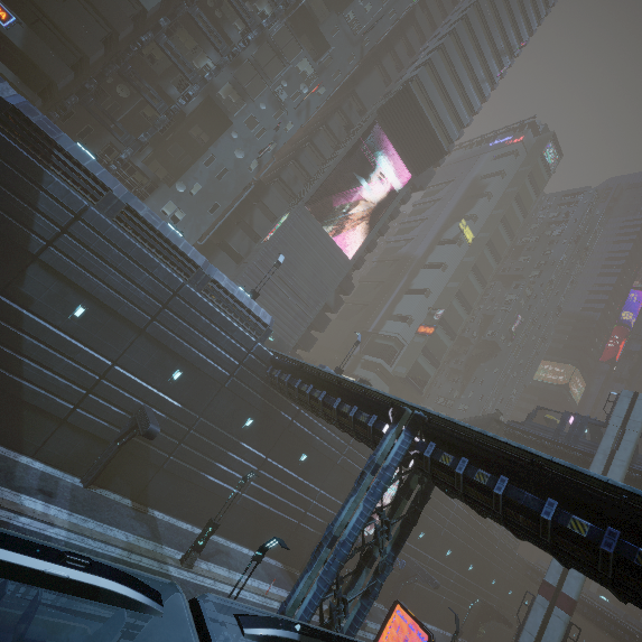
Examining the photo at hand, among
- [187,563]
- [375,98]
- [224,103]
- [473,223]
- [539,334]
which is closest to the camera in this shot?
[187,563]

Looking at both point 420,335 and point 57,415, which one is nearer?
point 57,415

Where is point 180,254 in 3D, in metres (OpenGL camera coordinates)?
(-8.43, 3.96, -21.87)

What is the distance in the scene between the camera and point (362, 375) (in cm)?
5790

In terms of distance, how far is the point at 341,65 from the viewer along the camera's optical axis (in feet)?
132

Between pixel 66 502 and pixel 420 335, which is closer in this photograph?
pixel 66 502

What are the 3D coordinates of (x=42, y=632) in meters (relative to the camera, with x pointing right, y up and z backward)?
(-4.84, -5.42, -6.20)

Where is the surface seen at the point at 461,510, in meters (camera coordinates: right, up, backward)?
(15.48, -20.91, -38.89)

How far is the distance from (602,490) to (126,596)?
36.7ft

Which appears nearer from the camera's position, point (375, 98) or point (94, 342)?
point (94, 342)

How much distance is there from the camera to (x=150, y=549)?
17877 millimetres

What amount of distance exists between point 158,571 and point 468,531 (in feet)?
118

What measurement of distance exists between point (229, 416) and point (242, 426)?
50.7 inches

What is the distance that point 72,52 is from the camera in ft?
84.2

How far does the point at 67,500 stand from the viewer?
56.4ft

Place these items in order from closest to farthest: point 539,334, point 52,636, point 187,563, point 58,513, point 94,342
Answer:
1. point 52,636
2. point 58,513
3. point 187,563
4. point 94,342
5. point 539,334

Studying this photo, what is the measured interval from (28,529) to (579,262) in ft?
314

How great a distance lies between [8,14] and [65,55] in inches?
124

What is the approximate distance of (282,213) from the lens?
39668mm

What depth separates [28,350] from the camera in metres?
18.0

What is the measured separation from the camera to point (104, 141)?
96.4 ft

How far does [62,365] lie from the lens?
1873 centimetres

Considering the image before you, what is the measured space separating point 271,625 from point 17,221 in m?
20.2
